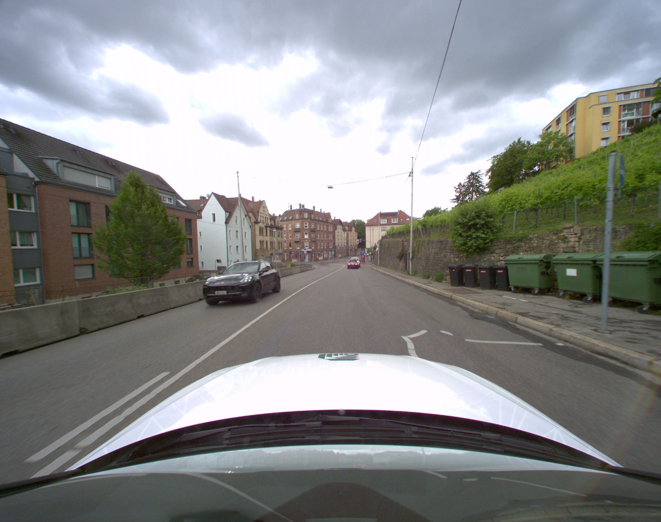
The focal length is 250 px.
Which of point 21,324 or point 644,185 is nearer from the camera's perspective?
point 21,324

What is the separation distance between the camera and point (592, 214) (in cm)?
1144

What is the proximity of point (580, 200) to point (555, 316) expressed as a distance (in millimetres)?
6635

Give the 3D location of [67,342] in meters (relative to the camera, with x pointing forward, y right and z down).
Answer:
(5.39, -5.83, 1.79)

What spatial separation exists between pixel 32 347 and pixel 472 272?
13.9 m

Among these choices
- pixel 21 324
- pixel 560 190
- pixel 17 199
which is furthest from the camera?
pixel 17 199

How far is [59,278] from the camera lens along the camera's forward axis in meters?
20.1

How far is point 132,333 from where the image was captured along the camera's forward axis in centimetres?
582

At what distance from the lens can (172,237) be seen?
47.0 ft

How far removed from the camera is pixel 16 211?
60.0ft

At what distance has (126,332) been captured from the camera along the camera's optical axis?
19.5 ft

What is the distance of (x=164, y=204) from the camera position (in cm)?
1510

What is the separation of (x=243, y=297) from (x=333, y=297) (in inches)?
139

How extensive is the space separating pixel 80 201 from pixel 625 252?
34.4 m

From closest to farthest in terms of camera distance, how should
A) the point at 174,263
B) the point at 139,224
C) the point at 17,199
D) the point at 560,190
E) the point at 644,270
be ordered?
the point at 644,270, the point at 560,190, the point at 139,224, the point at 174,263, the point at 17,199

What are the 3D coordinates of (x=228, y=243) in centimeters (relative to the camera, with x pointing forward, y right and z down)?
(4524, -1952, -291)

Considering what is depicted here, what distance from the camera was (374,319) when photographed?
21.0ft

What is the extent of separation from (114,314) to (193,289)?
3.72 m

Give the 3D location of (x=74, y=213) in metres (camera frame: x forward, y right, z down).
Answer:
(21.59, -22.79, -3.96)

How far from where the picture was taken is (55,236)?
19.9 meters

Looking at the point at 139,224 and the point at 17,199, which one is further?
the point at 17,199

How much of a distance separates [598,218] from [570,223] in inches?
32.6

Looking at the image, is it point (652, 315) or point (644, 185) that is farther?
point (644, 185)
